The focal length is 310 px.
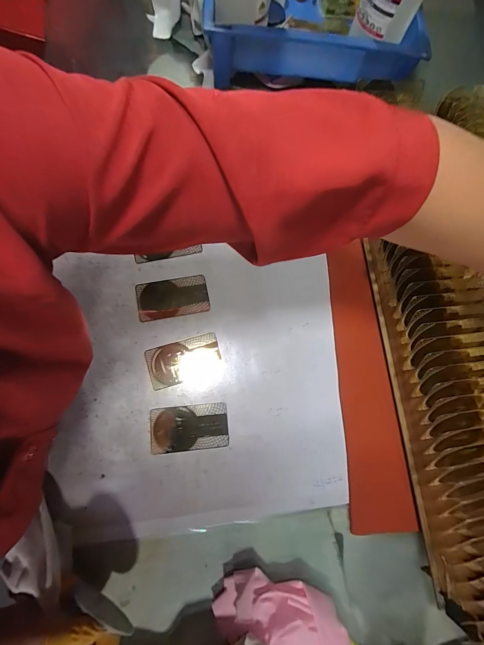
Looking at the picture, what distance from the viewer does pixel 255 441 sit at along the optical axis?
355 mm

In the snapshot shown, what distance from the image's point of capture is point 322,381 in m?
0.375

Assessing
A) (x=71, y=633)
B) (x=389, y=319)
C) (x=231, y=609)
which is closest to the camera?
(x=71, y=633)

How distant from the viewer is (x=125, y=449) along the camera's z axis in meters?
0.339

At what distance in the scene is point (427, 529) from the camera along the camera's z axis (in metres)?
0.328

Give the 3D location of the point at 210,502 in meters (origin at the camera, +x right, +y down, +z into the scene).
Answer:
(-0.034, 0.197, 0.337)

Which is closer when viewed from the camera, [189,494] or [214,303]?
[189,494]

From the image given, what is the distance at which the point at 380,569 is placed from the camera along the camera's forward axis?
0.346 metres

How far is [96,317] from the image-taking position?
0.370 metres

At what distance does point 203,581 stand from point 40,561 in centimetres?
15.8

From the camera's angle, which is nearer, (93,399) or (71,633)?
(71,633)

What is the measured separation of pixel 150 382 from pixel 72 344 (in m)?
0.162

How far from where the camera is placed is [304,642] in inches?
11.60

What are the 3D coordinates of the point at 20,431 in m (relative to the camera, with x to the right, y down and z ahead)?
(-0.151, 0.075, 0.210)

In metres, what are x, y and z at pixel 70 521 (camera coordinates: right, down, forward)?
(-0.177, 0.206, 0.318)

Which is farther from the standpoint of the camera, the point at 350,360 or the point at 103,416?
the point at 350,360

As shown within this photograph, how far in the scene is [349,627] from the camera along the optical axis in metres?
0.316

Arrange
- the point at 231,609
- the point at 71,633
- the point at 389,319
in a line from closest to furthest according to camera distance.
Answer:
the point at 71,633 < the point at 231,609 < the point at 389,319

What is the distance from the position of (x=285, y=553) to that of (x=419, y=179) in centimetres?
37.3

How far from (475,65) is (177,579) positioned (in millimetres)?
839

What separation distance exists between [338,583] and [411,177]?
0.396 metres

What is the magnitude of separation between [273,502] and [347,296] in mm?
260

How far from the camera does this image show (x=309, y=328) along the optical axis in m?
0.390
